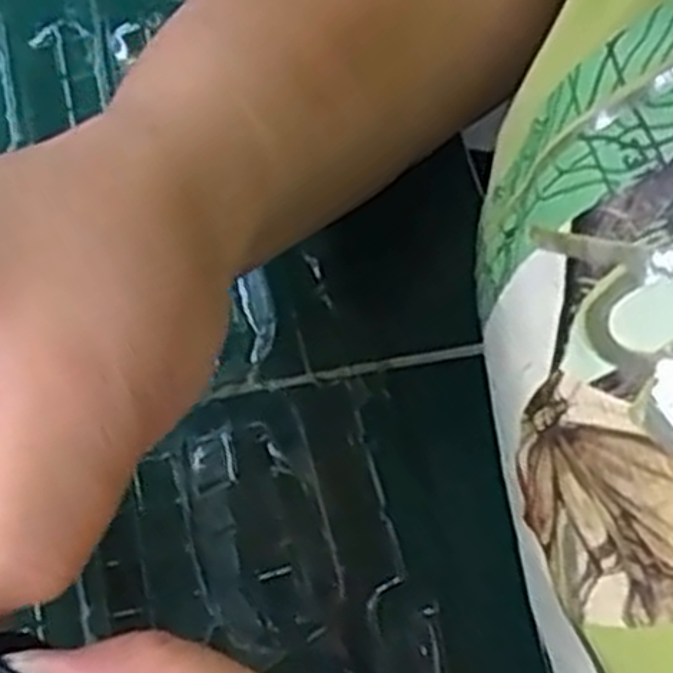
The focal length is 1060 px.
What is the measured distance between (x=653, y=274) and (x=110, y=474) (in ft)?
0.366

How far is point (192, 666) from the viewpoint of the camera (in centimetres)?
17.7

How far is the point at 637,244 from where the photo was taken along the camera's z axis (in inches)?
8.57

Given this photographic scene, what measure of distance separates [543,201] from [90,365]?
108mm

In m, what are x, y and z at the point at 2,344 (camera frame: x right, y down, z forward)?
(-0.056, 0.001, 0.174)

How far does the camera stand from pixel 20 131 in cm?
33.6

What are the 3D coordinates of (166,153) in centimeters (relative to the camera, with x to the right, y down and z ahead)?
(-3.3, -3.5, 20.6)

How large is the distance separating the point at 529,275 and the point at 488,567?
0.111 metres

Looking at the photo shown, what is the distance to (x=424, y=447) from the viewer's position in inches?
12.52

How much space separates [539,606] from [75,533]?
0.129 m

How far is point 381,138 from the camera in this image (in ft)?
0.901

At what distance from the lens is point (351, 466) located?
0.312m

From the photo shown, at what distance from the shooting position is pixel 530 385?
0.242 m

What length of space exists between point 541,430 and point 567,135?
6.3 centimetres

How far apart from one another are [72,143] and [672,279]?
0.392 feet

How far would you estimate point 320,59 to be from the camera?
0.820ft

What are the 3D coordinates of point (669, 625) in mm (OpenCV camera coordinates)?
(65, 57, 215)

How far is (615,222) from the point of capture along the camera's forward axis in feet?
0.729
